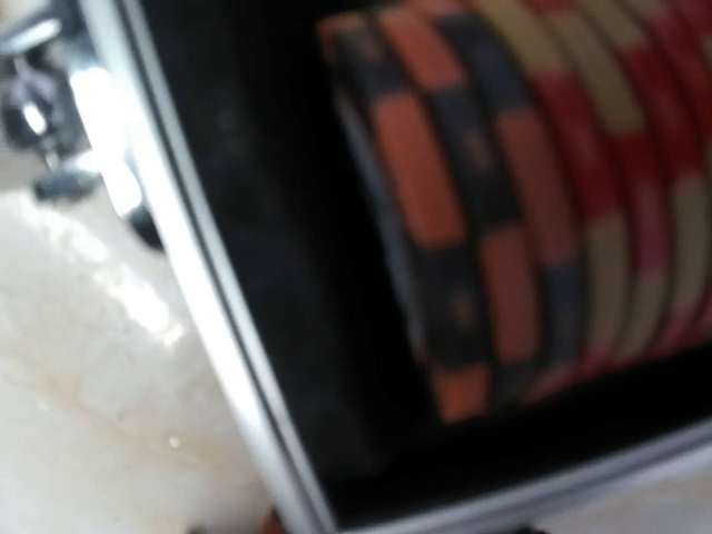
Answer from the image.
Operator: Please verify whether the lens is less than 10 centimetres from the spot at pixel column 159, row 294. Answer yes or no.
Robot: Yes.
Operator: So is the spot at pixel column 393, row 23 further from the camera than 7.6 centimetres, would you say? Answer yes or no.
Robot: No.
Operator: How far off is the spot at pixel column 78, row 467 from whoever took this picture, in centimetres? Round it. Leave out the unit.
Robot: 9
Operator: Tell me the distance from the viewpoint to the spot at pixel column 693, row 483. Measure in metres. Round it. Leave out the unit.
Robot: 0.09
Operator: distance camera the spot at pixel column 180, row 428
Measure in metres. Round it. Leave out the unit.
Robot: 0.09
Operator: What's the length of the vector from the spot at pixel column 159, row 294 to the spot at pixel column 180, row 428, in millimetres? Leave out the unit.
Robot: 23
